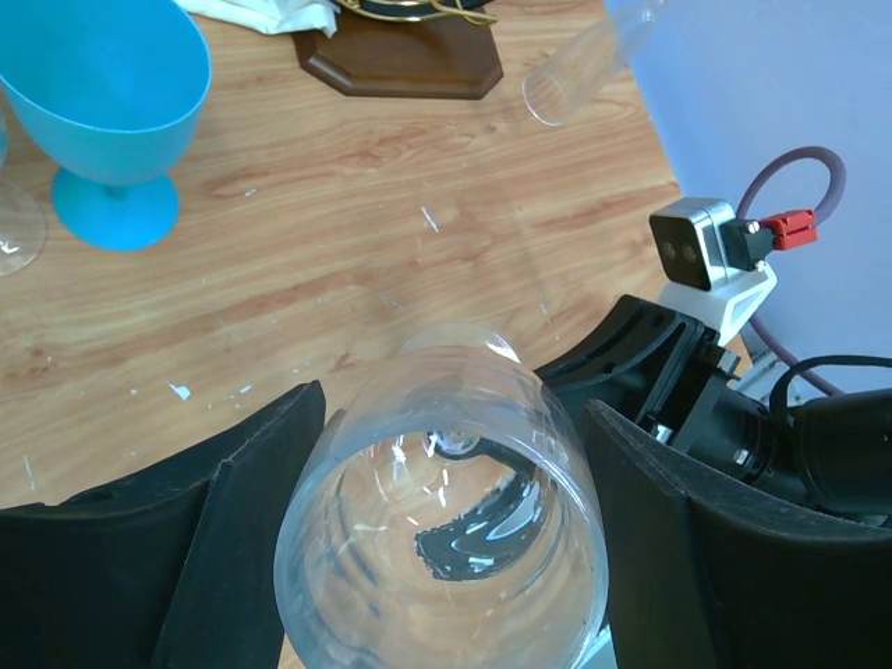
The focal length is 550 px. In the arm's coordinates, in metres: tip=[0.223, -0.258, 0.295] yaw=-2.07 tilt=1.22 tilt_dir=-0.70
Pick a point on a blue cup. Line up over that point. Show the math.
Blue cup: pixel (106, 77)
Going straight down, the gripper lands at: (260, 460)
Offset right in the picture ≈ -0.124 m
Offset up in the picture ≈ 0.188 m
Picture right, in the arm's axes = (cos(yaw), sin(yaw)) = (cos(-2.07), sin(-2.07)) = (-0.479, -0.878)
Picture up, in the arm's axes = (-sin(yaw), cos(yaw)) = (0.878, -0.479)
Move = offset right · picture right + offset up · picture up = -0.124 · (-0.479, -0.878) + 0.188 · (0.878, -0.479) = (0.224, 0.019) m
Goal = tip + move = (0.223, -0.258) + (0.224, 0.019) = (0.447, -0.239) m
Distance to move = √(0.224² + 0.019²) = 0.225 m
Lined up before moving (within 0.02 m)? 0.225 ≥ 0.02, so no
